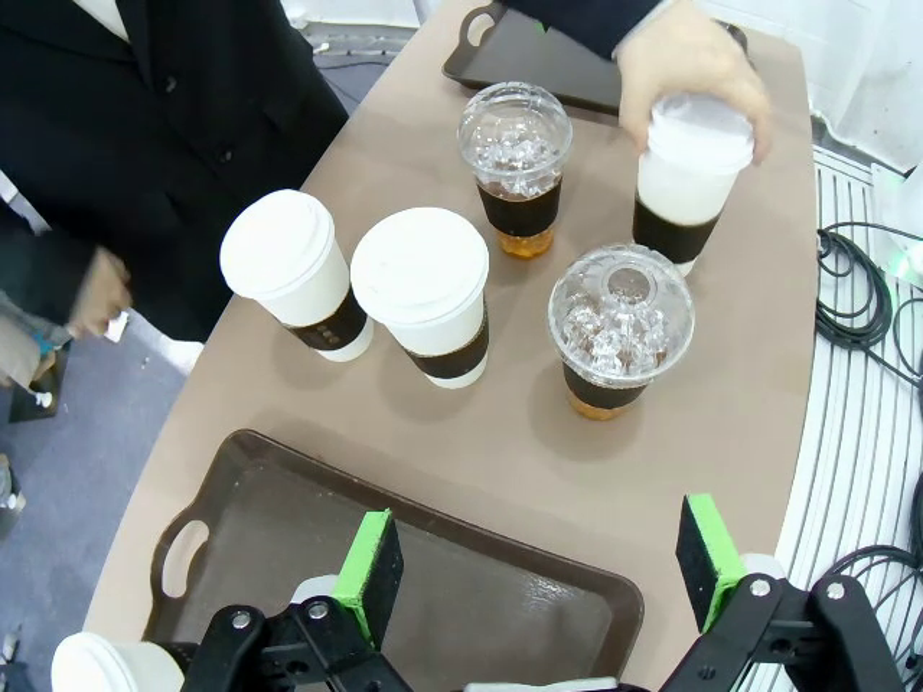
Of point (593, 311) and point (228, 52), point (228, 52) is higher.
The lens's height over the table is 0.437 metres.
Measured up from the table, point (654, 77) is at 0.206 metres.
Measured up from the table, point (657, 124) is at 0.173 metres.
